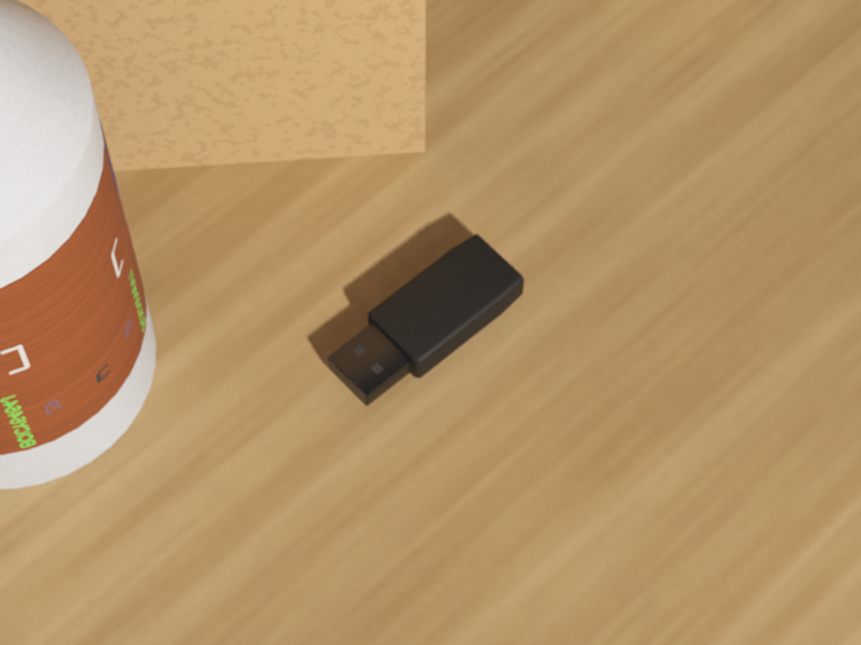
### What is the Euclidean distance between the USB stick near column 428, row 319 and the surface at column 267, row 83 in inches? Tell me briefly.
That's roughly 2.3 inches.

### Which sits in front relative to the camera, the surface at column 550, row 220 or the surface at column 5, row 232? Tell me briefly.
The surface at column 5, row 232 is closer.

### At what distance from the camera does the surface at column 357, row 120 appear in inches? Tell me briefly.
It's roughly 15.0 inches from the lens.

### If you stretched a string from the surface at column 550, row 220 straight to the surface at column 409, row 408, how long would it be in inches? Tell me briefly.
The distance is about 2.1 inches.

